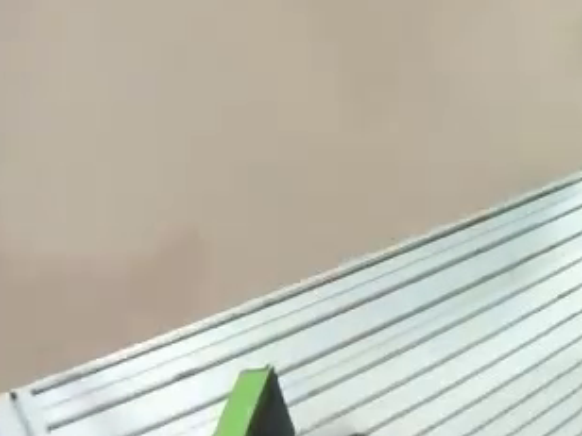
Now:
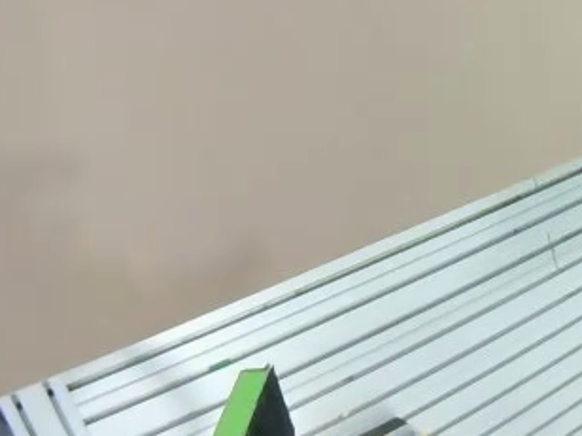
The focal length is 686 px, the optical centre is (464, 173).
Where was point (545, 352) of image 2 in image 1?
[499, 371]
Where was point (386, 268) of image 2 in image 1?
[354, 283]
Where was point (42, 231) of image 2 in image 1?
[34, 228]
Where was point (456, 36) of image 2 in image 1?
[449, 58]
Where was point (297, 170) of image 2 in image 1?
[293, 181]
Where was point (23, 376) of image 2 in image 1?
[6, 380]
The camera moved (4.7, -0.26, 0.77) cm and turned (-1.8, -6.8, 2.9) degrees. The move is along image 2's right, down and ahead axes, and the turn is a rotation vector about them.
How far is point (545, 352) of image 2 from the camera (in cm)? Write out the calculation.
Same point in image 1: (499, 371)
Lens distortion: small
With the camera's turn undone = (499, 371) rotated by (1.8, 6.8, -2.9) degrees = (590, 346)
Parallax in x = 590 − 545 = 45 px
Pixels from centre = 590 − 464 = 126 px
Depth = (focal length × move right − pixels from centre × move ahead) / parallax = (686 × 4.7 − 126 × 0.77) / 45 = (3224.2 − 97.02) / 45 = 3127.18 / 45 = 69.5 cm
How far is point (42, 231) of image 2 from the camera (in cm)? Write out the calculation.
Same point in image 1: (34, 228)
Lens distortion: too large to triangulate
Depth ≈ 33.0 cm
